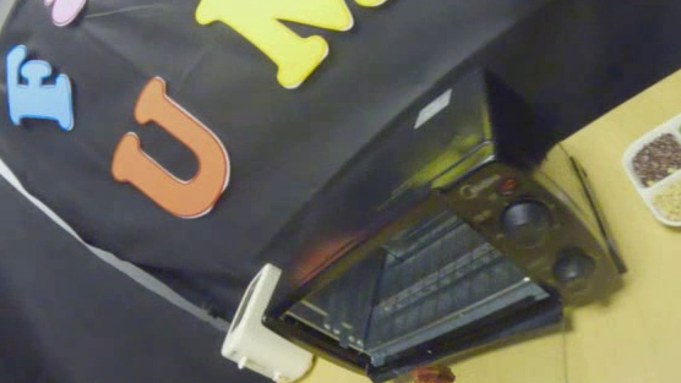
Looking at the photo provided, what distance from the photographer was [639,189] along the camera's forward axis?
334 millimetres

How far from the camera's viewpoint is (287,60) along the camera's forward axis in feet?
2.176

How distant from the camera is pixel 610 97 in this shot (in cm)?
52.7

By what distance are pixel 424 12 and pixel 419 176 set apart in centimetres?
40.8

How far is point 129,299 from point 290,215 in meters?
0.574

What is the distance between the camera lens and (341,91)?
0.666m

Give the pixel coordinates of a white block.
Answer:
(265, 338)

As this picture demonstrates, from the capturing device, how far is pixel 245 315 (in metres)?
0.689

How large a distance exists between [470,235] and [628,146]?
0.251 metres

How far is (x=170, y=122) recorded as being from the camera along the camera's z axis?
0.776 m

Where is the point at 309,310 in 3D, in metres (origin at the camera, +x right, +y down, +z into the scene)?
(-0.042, 0.160, 0.456)

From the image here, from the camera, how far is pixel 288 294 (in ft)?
1.298

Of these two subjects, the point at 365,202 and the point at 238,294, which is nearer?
the point at 365,202

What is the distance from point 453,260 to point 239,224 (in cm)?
54.1

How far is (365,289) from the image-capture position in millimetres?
533

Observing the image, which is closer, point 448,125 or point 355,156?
point 448,125

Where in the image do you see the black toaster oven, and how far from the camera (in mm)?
[440,263], 479 mm

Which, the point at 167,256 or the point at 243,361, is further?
the point at 167,256

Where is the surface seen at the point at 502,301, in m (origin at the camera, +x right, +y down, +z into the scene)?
(0.155, 0.121, 0.343)
